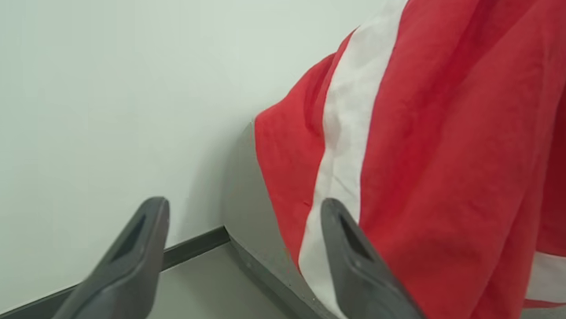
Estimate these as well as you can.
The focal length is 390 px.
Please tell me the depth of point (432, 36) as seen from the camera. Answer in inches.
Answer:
6.9 in
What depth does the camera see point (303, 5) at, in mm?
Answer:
672 mm
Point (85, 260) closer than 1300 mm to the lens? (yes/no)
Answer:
yes
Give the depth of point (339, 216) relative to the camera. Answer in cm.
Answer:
10.8 cm
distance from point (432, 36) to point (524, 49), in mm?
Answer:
35 mm
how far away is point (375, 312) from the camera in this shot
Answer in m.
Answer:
0.084 m
